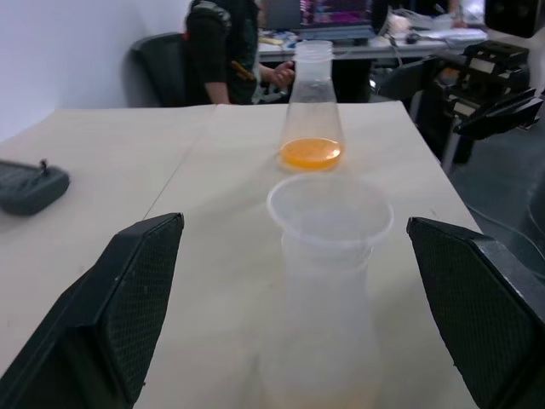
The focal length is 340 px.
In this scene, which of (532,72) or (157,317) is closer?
(157,317)

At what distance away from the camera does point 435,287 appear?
8.7 centimetres

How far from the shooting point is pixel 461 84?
0.271m

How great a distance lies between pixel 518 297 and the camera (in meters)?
0.060

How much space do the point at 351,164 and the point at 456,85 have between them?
22.8cm

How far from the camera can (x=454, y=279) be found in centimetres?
7.8

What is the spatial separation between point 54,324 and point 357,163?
477mm

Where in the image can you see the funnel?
[329, 210]

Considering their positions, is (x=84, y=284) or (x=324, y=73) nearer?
(x=84, y=284)

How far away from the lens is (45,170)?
0.470 meters

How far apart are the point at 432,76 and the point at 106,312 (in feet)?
1.031

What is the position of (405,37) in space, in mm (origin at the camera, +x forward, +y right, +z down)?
(1164, 470, -590)

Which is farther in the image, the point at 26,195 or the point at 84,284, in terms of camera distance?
the point at 26,195

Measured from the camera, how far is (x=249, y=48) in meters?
1.021

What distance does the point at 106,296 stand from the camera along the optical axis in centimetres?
6.0

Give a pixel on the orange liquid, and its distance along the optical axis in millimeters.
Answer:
(311,152), 492 millimeters

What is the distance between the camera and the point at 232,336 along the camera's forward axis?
0.269 metres

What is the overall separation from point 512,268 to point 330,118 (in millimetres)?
424

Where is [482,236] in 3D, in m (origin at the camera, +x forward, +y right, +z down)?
(0.076, 0.048, 0.007)
